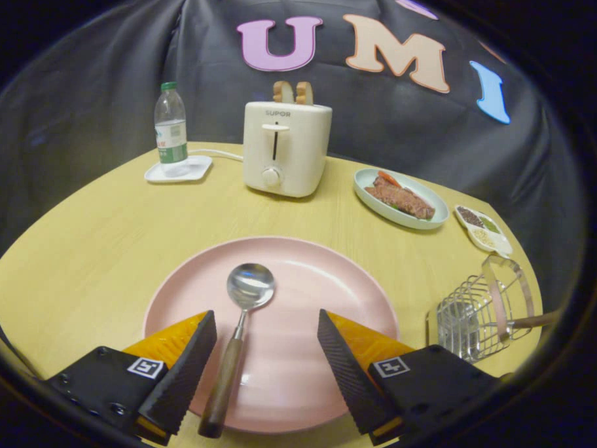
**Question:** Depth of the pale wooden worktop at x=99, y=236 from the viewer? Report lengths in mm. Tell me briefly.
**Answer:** About 215 mm.

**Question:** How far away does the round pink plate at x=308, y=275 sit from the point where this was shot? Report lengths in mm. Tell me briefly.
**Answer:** I'd say 212 mm.

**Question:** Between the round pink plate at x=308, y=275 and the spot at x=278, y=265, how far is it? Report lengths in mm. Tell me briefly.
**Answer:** It comes to 33 mm.

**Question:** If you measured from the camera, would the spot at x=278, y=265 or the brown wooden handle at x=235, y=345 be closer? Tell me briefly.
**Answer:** The brown wooden handle at x=235, y=345, by the look of it.

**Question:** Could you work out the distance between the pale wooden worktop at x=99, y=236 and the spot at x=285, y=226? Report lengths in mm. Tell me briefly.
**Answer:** It's about 287 mm.

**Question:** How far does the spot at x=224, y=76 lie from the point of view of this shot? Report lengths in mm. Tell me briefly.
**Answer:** Around 532 mm.

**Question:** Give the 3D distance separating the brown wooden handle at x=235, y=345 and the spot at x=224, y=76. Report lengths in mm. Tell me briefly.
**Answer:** Roughly 821 mm in a straight line.

